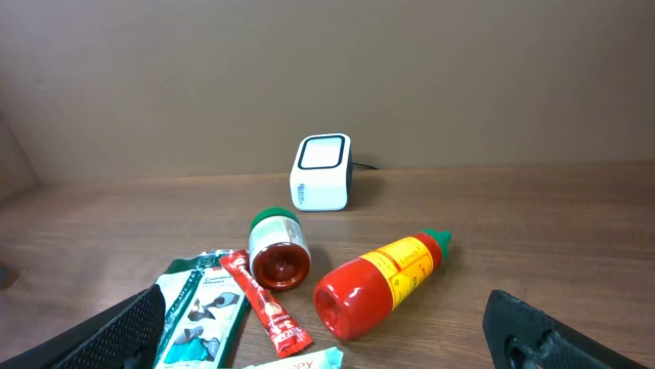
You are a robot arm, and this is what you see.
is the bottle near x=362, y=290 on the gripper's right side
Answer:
yep
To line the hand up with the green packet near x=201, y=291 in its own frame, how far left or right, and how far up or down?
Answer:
left by 14 cm and down by 19 cm
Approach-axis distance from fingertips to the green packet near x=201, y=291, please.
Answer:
21 cm
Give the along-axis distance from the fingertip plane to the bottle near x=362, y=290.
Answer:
14 cm
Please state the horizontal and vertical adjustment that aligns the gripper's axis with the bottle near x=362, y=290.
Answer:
right by 3 cm and down by 13 cm
